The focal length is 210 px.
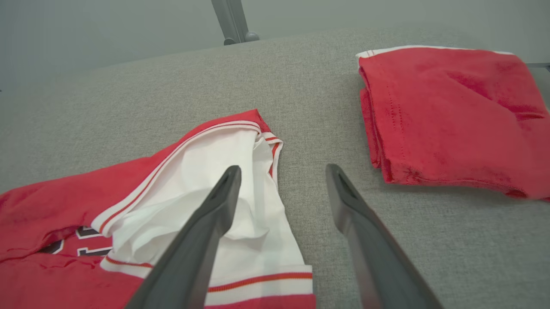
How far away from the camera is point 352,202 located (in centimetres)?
8.2

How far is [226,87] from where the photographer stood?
0.27m

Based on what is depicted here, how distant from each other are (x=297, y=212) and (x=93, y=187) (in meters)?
0.18

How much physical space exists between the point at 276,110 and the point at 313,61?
0.10 meters

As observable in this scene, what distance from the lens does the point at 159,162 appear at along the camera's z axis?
0.618 feet

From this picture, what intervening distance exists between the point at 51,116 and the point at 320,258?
1.341ft

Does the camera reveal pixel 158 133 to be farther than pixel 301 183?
Yes

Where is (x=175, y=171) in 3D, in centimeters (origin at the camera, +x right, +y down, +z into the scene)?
(-8.5, 1.4, 18.0)

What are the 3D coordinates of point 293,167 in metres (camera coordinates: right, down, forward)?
(0.017, 0.011, 0.193)

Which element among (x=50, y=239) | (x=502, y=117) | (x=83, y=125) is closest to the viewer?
(x=502, y=117)

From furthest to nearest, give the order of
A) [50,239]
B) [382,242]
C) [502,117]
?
[50,239] > [502,117] > [382,242]

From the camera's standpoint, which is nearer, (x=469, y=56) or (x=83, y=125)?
(x=469, y=56)

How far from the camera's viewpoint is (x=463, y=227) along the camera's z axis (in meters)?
0.15

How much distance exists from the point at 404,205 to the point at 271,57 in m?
0.25

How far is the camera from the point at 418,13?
1.753 ft

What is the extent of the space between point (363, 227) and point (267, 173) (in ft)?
0.37

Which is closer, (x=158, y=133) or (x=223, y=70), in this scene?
(x=158, y=133)

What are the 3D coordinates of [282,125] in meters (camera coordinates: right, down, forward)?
(0.008, -0.031, 0.220)

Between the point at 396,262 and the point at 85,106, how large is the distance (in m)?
0.40

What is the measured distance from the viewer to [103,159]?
22.7cm

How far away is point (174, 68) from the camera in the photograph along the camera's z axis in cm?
31.6

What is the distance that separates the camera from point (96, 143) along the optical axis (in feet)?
0.79

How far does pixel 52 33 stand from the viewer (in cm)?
58.0
